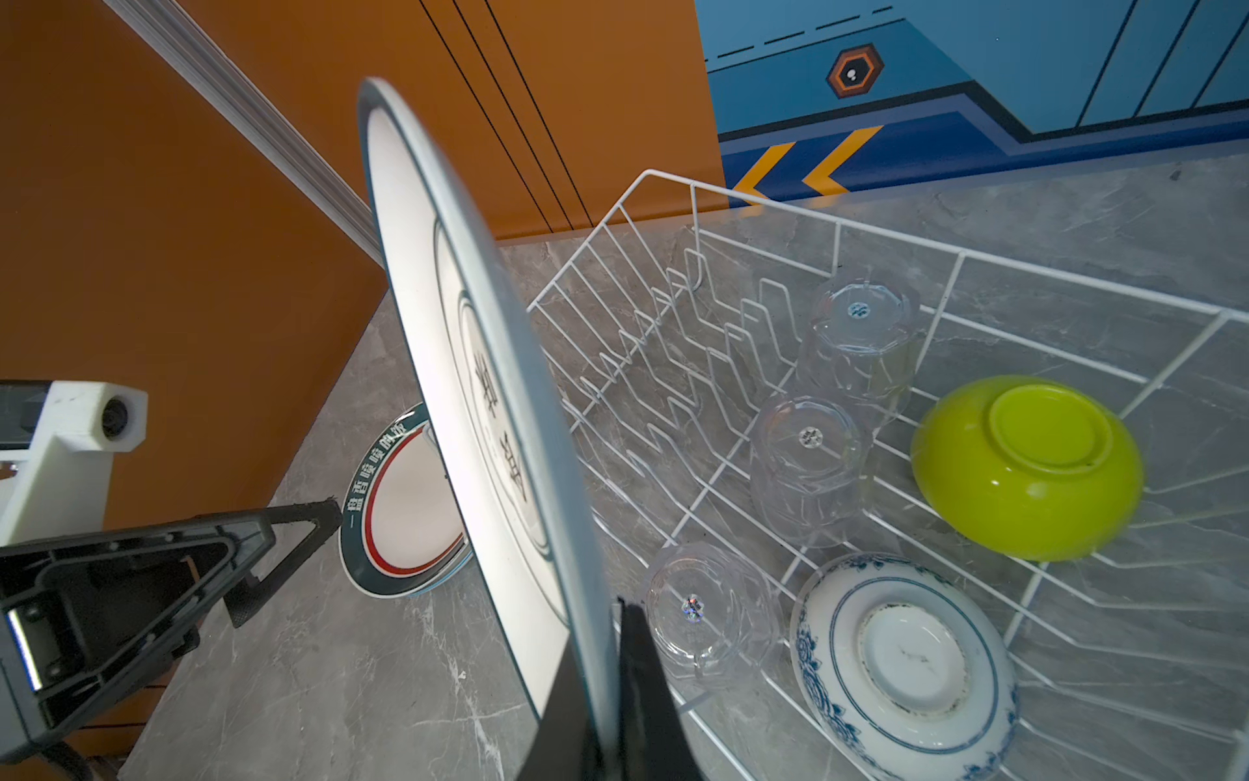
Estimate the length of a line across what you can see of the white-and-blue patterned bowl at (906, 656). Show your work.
True size: about 10.2 cm
Edge pixels: (837, 740), (974, 603)
Apparent size = sqrt((974 - 837)^2 + (740 - 603)^2) = 194 px
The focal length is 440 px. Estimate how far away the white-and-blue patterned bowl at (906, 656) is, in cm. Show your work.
Distance = focal length * true size / apparent size = 440 * 10.2 / 194 = 23.1 cm
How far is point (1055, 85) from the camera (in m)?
0.39
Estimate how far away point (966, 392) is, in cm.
28.8
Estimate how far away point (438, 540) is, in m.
0.44
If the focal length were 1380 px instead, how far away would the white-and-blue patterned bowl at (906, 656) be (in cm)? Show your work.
Distance = focal length * true size / apparent size = 1380 * 10.2 / 194 = 72.6 cm
